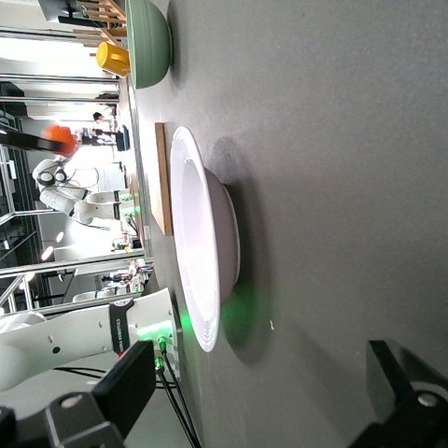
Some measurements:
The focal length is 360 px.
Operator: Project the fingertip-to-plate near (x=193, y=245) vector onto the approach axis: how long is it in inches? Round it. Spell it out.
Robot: ten inches
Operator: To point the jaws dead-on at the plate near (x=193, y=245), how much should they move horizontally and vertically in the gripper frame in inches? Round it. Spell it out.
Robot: three inches to the left / zero inches up
